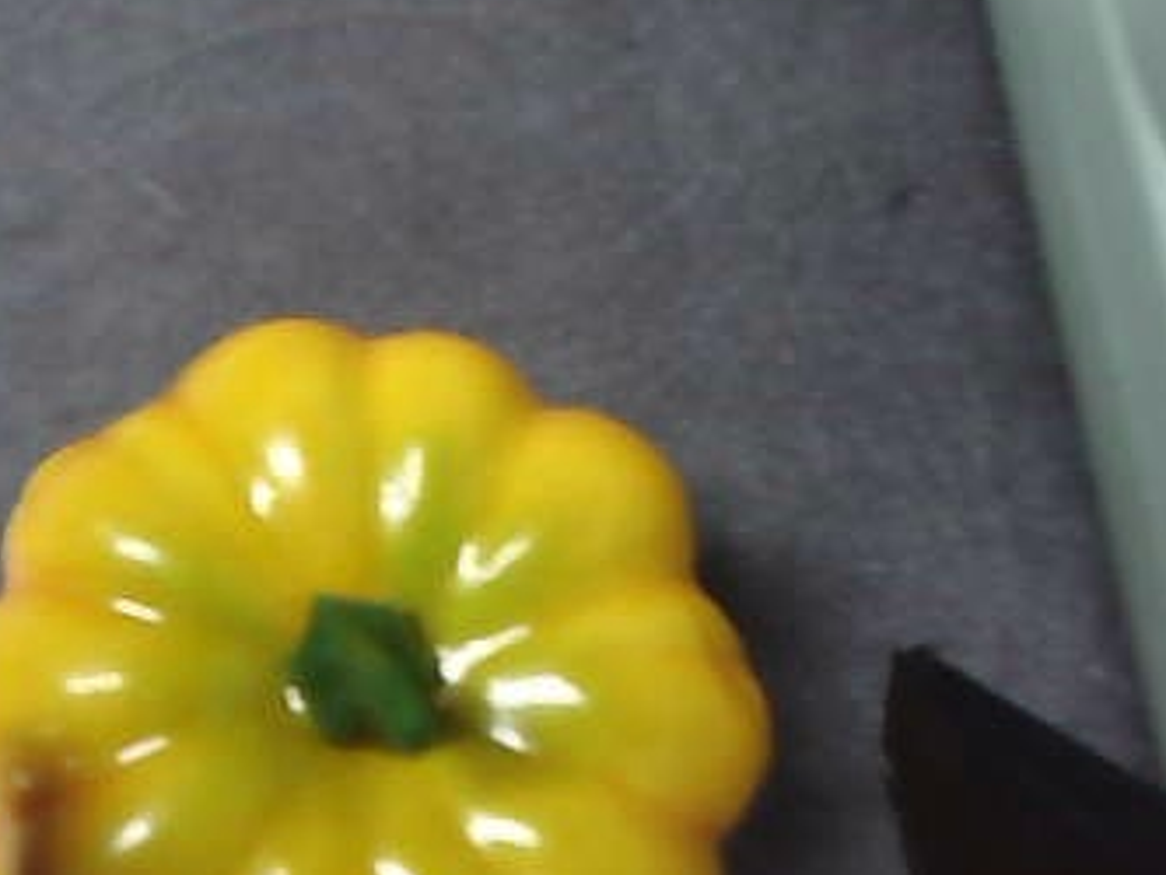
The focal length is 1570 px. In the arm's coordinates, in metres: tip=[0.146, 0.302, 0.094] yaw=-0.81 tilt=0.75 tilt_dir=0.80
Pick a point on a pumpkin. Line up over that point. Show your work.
Pumpkin: at (355, 722)
Spot straight below the gripper: (387, 710)
Offset right in the picture ~ -0.003 m
Offset up in the picture ~ 0.000 m
Picture right, in the arm's axes = (cos(yaw), sin(yaw)) = (cos(-0.81), sin(-0.81)) = (0.689, -0.724)
Picture up, in the arm's axes = (-sin(yaw), cos(yaw)) = (0.724, 0.689)
Move = offset right * picture right + offset up * picture up = -0.003 * (0.689, -0.724) + 0.000 * (0.724, 0.689) = (-0.002, 0.002) m
New position = tip + move = (0.146, 0.302) + (-0.002, 0.002) = (0.144, 0.304) m
Distance to move = sqrt((-0.002)**2 + 0.002**2) = 0.003 m
Already lined up (within 0.02 m)? 0.003 < 0.02, so yes
